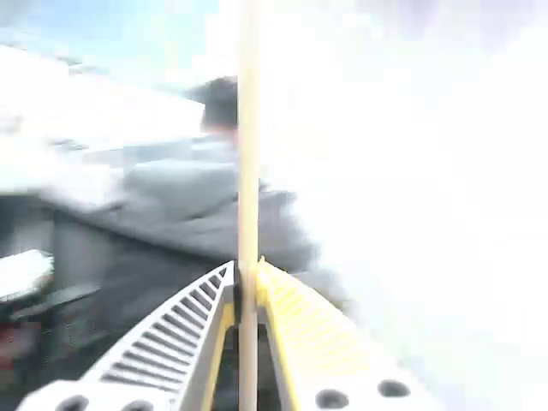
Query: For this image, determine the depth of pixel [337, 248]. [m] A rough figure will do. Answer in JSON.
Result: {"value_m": 1.7}
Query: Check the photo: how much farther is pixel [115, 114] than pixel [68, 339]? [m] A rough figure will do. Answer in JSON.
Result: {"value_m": 1.4}
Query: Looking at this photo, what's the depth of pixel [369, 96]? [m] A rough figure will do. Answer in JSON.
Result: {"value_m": 1.7}
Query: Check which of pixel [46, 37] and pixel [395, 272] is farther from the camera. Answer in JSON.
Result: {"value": "pixel [46, 37]"}
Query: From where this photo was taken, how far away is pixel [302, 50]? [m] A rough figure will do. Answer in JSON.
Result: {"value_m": 1.8}
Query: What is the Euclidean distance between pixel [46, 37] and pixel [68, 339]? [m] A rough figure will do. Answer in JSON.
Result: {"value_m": 2.0}
